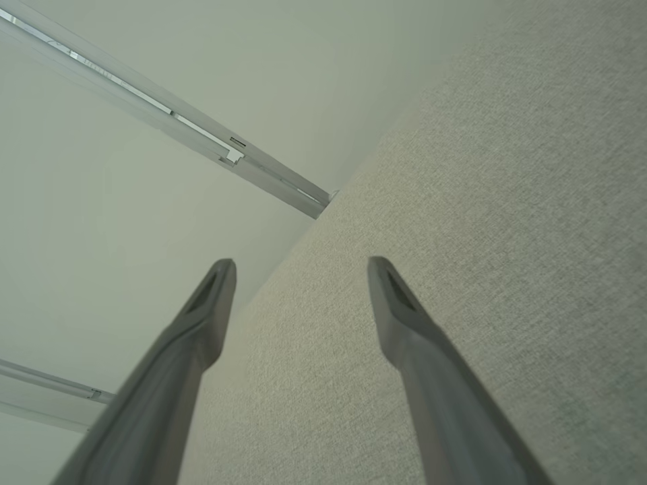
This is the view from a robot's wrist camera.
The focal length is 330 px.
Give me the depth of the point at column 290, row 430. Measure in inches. Approximately 11.1 inches
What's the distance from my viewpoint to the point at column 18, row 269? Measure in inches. Approximately 28.6 inches
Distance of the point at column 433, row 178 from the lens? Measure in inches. Approximately 11.3 inches
